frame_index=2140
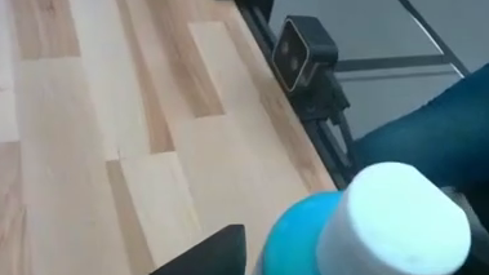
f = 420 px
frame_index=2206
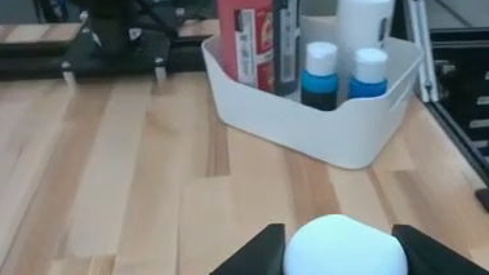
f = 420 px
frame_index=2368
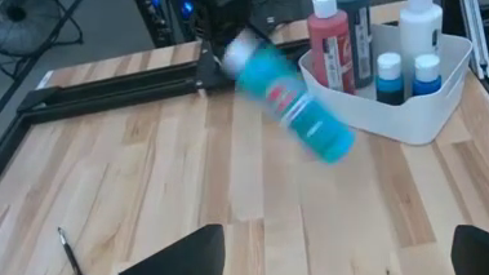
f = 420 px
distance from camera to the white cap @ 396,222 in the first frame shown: 78 mm
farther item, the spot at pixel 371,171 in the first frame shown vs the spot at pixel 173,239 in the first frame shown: the spot at pixel 173,239 in the first frame shown
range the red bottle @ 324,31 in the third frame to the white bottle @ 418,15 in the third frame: 109 mm
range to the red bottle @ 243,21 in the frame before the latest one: 386 mm
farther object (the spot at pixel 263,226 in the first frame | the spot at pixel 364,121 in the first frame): the spot at pixel 364,121 in the first frame
